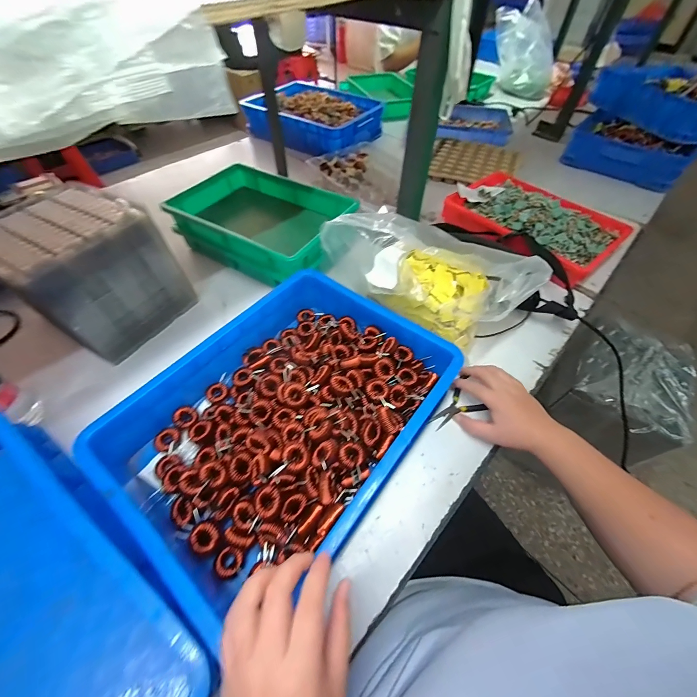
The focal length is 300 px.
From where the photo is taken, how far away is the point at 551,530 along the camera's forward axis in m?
1.101

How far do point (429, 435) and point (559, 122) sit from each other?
1633 mm

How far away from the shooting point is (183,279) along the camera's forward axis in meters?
0.591

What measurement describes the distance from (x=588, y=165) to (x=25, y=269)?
5.095 ft

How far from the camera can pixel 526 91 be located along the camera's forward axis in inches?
68.89

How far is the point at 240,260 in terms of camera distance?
65.5 centimetres

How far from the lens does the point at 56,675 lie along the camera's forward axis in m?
0.329

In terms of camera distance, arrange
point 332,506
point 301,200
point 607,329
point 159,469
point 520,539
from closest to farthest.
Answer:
point 332,506 → point 159,469 → point 301,200 → point 607,329 → point 520,539

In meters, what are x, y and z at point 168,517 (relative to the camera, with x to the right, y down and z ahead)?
(-0.229, 0.215, 0.386)

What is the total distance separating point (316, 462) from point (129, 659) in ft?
0.925

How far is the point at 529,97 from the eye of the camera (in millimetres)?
1774

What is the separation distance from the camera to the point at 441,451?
0.466 metres

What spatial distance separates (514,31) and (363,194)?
7.029ft

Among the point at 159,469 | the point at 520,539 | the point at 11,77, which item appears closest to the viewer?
the point at 11,77

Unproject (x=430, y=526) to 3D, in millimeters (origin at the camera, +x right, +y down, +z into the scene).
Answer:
(111, 242, 411)

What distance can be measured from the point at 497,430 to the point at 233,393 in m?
0.413

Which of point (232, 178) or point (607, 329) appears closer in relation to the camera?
point (232, 178)

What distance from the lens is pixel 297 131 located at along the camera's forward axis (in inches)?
43.17

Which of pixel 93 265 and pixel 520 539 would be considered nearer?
pixel 93 265

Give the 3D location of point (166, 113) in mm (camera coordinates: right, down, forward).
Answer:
(-169, -219, 282)

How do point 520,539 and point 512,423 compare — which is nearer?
point 512,423

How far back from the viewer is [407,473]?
1.466 feet

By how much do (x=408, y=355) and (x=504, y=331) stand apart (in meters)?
0.219
